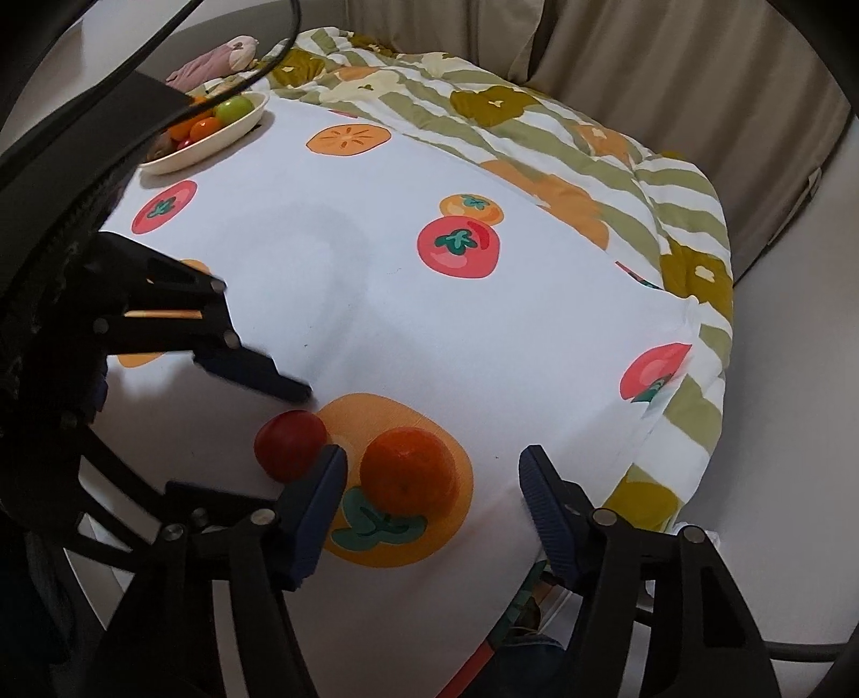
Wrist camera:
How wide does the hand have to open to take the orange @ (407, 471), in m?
0.041 m
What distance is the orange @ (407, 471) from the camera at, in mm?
120 mm
